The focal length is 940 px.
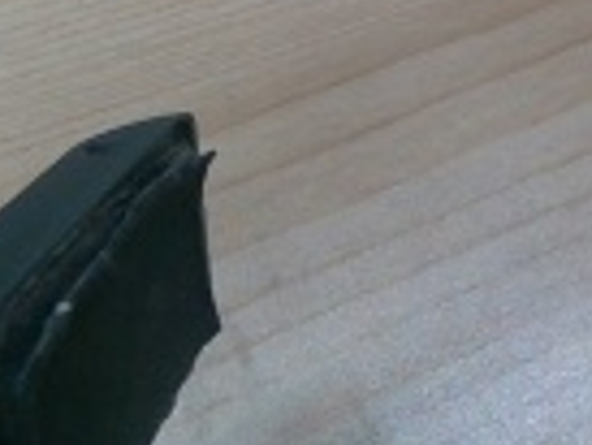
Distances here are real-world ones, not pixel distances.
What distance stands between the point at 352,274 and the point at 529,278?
0.027m

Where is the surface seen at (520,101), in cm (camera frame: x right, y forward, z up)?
(3.7, 15.3, 2.0)

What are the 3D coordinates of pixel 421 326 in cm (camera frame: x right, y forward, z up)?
(1.8, 13.8, -1.5)

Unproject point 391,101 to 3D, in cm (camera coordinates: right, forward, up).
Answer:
(1.6, 15.7, 2.0)

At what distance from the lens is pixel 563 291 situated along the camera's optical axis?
0.449 feet

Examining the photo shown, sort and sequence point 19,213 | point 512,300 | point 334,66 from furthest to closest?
point 334,66 → point 512,300 → point 19,213

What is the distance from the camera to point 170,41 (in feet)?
0.556

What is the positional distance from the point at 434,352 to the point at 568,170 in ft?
0.120

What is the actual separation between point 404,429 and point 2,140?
0.082m

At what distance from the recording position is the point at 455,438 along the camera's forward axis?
13.0cm

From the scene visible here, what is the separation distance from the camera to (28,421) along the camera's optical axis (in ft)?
0.228

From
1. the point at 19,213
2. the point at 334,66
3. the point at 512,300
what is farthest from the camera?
the point at 334,66

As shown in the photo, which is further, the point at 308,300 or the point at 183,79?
the point at 183,79

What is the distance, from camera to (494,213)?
0.474 ft

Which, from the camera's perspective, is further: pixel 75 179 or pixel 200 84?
pixel 200 84

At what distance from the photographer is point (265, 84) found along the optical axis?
6.38 inches

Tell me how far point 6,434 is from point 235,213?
8.5cm

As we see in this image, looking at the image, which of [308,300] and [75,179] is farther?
[308,300]

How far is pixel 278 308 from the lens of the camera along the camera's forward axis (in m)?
0.143

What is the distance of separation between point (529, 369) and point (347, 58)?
6.2 centimetres

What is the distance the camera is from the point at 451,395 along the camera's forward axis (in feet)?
0.436

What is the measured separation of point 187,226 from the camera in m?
0.094

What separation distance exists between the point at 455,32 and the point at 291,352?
63 millimetres
